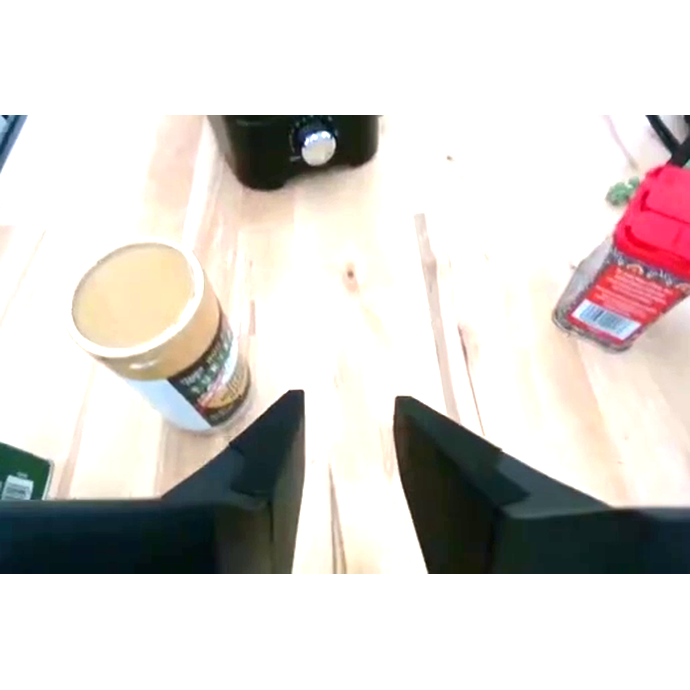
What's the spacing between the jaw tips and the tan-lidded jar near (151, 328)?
Around 10.1 centimeters

